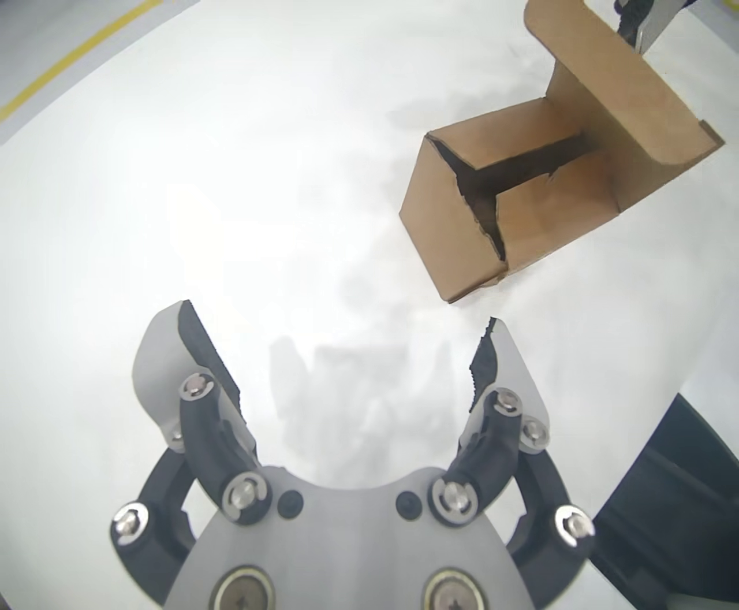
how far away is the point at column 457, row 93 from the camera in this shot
about 9.6 in
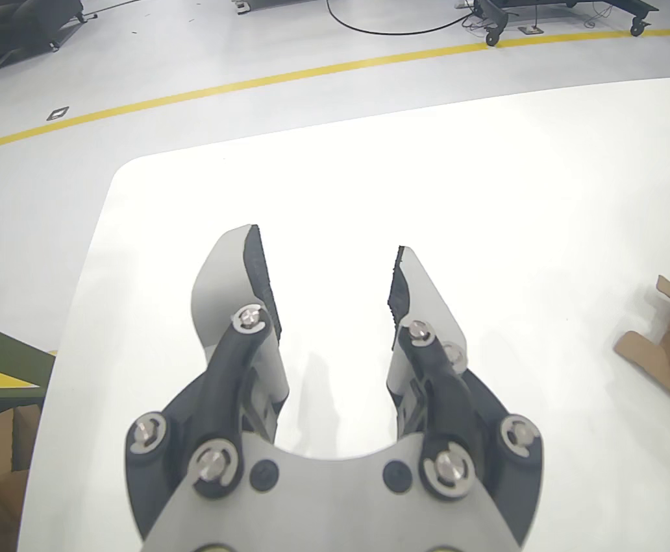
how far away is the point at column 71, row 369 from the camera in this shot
about 8.8 in
